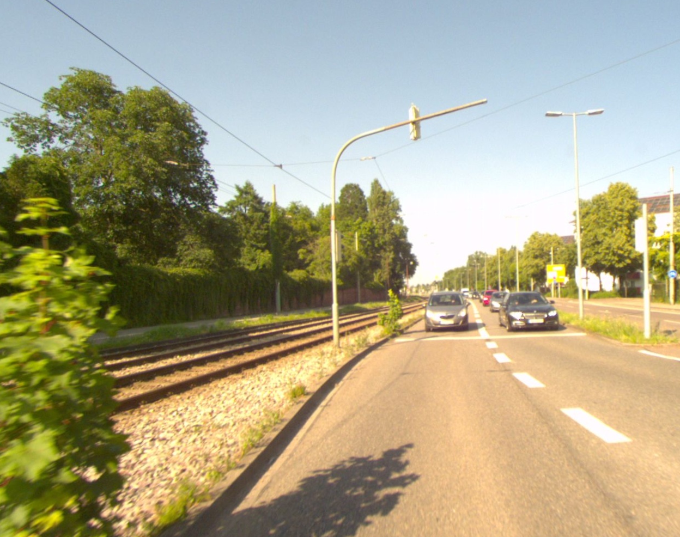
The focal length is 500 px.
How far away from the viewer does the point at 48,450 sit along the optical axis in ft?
6.97

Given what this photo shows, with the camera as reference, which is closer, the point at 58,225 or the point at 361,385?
the point at 361,385

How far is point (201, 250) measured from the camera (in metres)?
32.2

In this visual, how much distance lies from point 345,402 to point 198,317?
954 inches

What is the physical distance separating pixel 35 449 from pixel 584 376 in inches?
340

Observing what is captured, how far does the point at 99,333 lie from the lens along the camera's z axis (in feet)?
74.7

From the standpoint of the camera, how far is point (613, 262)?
190 feet

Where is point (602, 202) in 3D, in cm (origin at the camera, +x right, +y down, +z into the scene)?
(3561, -903, 6185)

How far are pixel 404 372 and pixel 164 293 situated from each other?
2009 centimetres

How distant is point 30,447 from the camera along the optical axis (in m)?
2.11

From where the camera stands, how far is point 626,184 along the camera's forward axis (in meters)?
60.1

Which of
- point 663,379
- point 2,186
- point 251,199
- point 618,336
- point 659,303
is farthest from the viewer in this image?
point 251,199

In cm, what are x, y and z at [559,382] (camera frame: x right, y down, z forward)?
(389, 201, 806)

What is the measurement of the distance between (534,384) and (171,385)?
22.7ft

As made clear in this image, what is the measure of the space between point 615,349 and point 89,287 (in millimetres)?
20122

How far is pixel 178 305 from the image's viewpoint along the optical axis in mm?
28602

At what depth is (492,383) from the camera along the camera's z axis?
840 centimetres

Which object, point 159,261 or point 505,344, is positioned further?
point 159,261

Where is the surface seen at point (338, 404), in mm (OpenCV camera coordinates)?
(39, 2073, 7559)

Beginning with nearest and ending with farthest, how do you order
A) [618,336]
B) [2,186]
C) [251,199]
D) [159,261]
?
1. [618,336]
2. [2,186]
3. [159,261]
4. [251,199]

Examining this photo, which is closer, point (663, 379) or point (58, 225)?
point (663, 379)

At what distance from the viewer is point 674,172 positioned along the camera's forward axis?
3489 centimetres

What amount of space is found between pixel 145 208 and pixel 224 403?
87.8 ft
